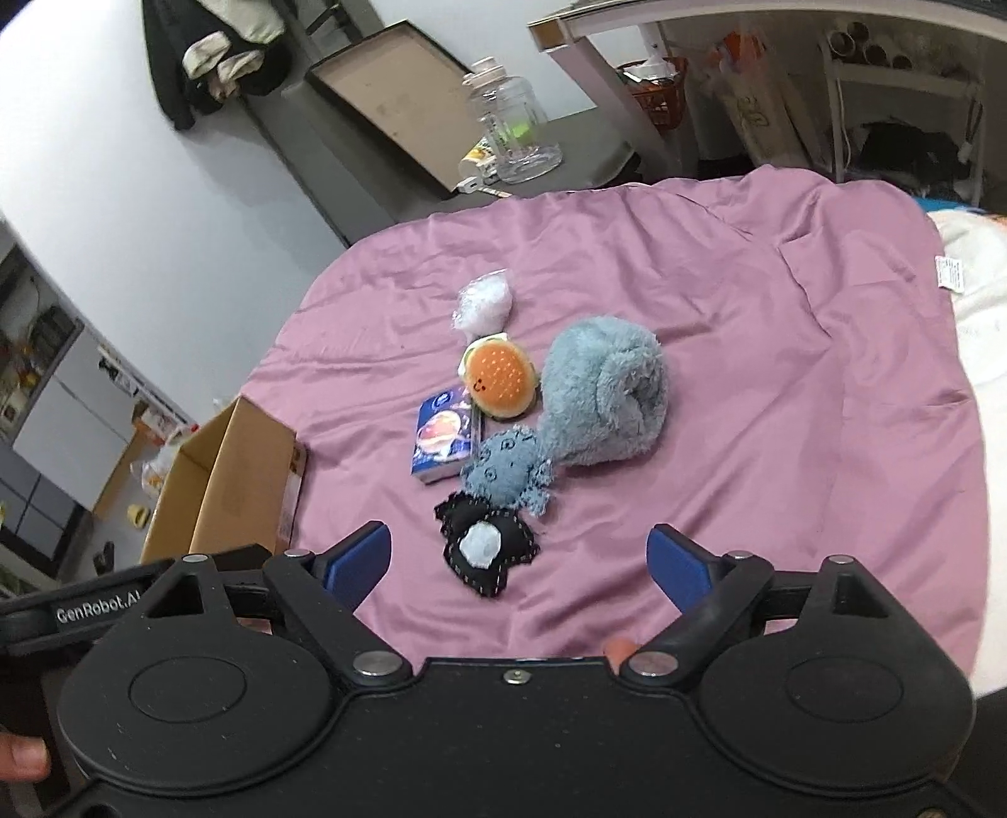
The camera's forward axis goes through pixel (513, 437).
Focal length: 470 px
Prompt: Locate the octopus in 3D relative to the camera. Output x, y, z in meters, where the axes are x right, y down, z forward.
Response: -0.004, 0.036, 0.309

Prompt: What is the position of the black patch toy expressed in the camera frame? Axes: x right, y down, z forward. Answer in meters.
Response: -0.017, 0.082, 0.282

